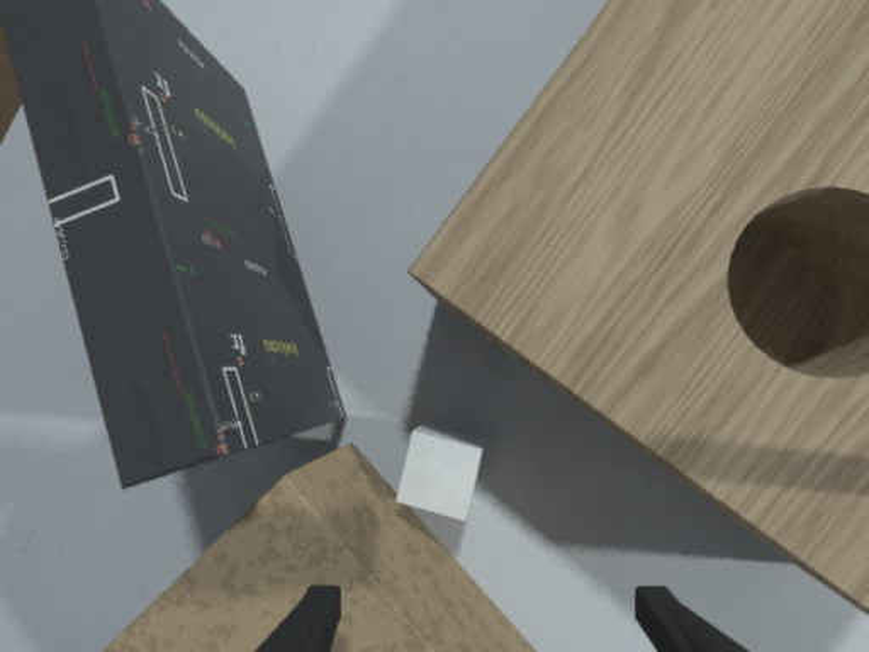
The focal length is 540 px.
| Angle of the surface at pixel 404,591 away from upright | 0 deg |
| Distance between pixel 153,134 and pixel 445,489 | 12.4 centimetres |
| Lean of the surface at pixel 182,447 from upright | 90 deg |
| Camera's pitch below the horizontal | 81 deg |
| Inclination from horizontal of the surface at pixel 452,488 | 0 deg |
